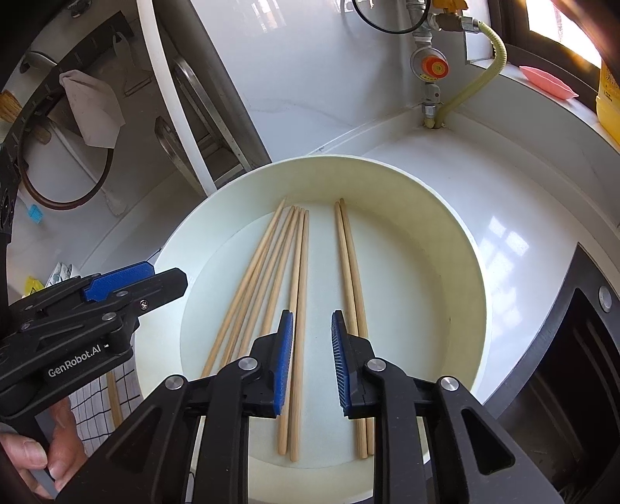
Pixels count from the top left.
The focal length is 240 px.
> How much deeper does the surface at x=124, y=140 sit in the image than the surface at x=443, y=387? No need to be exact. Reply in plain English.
Around 24 cm deeper.
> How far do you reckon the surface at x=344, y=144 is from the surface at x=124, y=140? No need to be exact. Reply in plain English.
That's roughly 41 cm.
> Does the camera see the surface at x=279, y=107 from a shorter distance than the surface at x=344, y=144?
Yes.
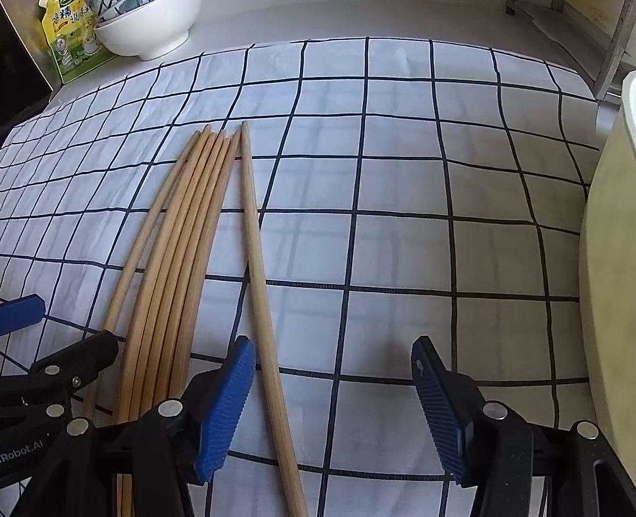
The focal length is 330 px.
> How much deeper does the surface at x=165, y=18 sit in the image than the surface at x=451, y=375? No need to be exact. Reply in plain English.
Around 16 cm deeper.
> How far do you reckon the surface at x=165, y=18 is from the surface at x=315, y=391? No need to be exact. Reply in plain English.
That's roughly 37 cm.
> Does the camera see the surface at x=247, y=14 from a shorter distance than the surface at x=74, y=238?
No.
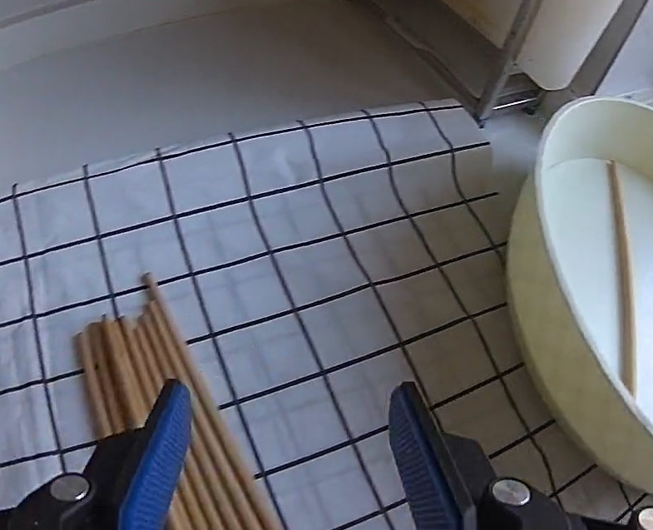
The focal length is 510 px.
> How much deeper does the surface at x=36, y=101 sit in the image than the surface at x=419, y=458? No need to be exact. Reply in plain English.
Around 25 cm deeper.
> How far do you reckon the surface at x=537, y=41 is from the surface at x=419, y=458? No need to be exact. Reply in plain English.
That's roughly 32 cm.
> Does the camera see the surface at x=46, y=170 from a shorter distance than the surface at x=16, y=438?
No.
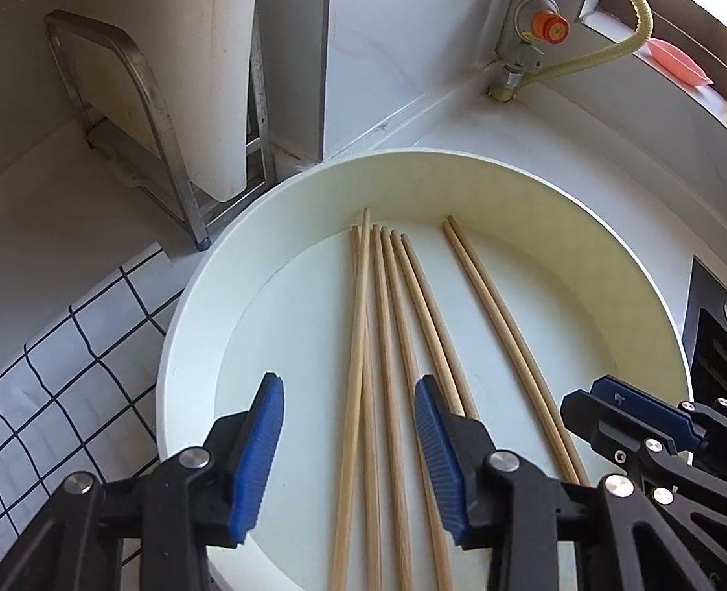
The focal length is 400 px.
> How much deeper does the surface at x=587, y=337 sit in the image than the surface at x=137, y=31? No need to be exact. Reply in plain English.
Around 10 cm deeper.
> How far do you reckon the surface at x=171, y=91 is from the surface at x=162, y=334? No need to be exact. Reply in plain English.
That's roughly 15 cm.
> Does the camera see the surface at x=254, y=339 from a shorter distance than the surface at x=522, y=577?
No.
